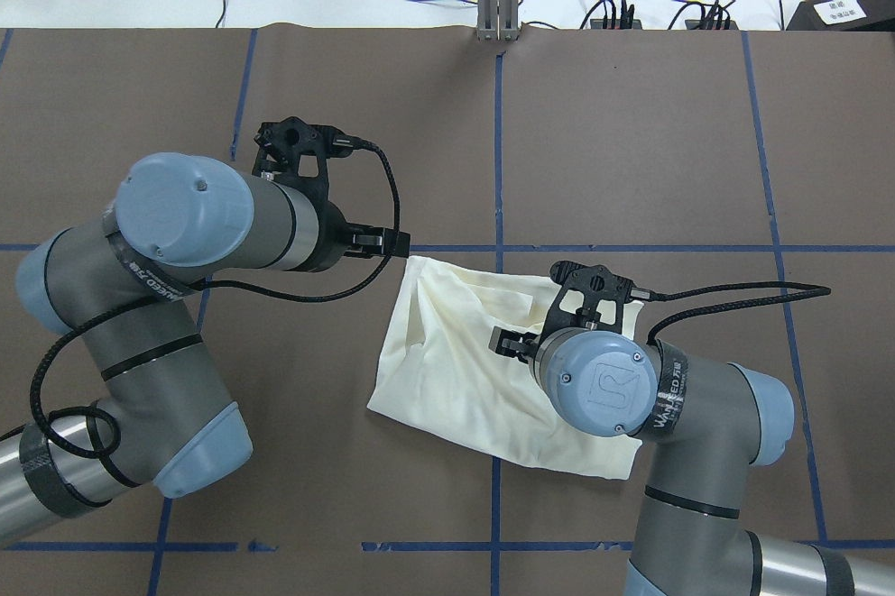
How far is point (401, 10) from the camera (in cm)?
119.5
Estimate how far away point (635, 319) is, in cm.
84.7
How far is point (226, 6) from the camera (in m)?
1.191
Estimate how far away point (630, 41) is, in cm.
103.4
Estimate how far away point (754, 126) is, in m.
0.977
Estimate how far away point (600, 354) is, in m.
0.454
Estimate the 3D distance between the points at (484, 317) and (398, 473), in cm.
22.2
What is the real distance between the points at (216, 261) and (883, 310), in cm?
83.6
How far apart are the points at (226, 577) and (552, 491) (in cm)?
39.8
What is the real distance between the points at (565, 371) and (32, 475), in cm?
38.8
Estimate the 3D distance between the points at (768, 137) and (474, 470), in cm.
67.3
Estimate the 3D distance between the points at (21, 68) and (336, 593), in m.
0.956
